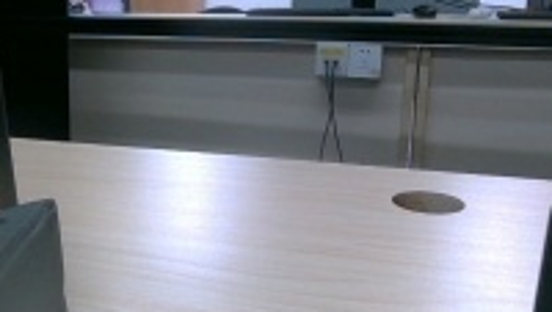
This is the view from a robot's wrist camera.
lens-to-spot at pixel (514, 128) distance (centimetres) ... 150
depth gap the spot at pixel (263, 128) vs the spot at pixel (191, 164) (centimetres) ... 114
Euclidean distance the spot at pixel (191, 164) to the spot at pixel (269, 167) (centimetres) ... 7
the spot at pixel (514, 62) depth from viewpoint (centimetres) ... 146
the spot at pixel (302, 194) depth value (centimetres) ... 43
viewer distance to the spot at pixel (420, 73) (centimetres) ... 152
